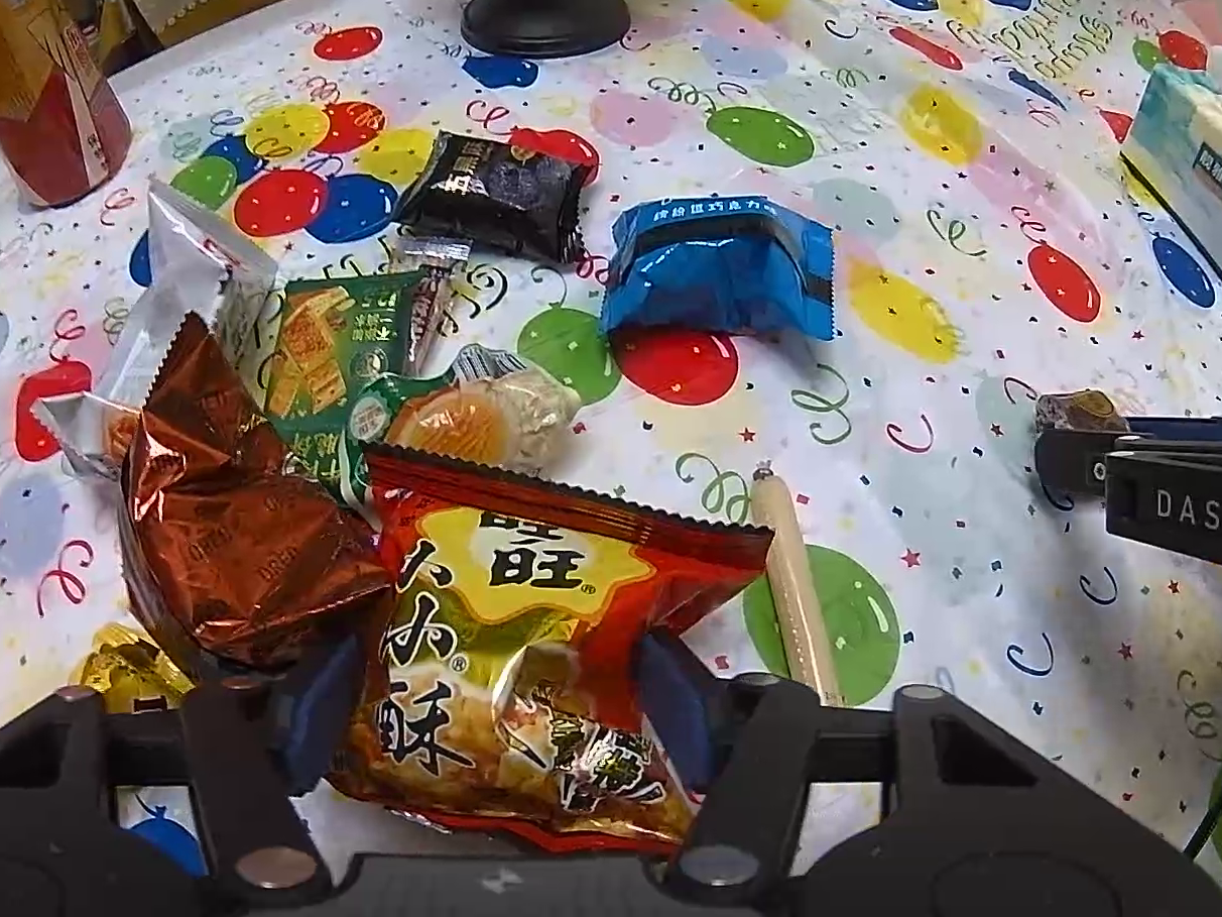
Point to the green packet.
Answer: (325,357)
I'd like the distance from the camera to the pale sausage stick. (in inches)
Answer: 7.8 in.
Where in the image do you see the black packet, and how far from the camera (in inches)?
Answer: (501,191), 10.7 in
